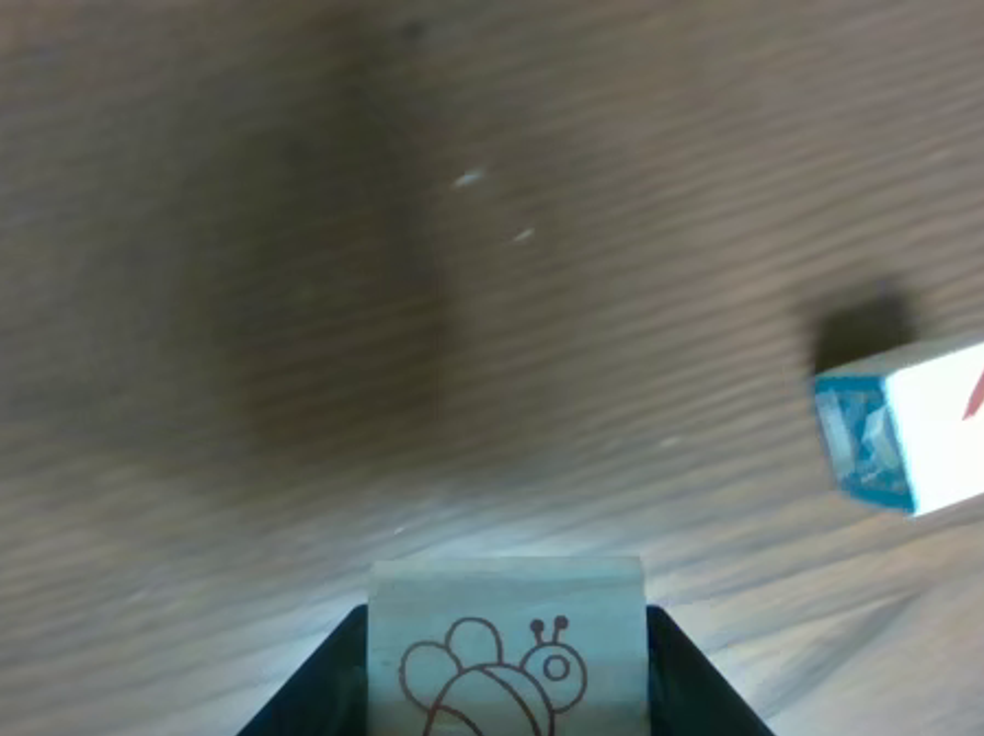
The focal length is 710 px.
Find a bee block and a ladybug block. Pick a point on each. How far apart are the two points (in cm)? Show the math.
Bee block: pixel (934, 423), depth ≈ 14.5 cm
Ladybug block: pixel (492, 702), depth ≈ 7.6 cm
Gap in the image plane ≈ 9.4 cm
Depth gap = 14.5 - 7.6 = 6.9 cm
Total distance = √(gap in the image plane² + depth gap²) = √(9.4² + 6.9²) = 11.7 cm
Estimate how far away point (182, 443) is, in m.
0.154
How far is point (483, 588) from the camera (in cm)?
8.0
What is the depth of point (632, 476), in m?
0.167
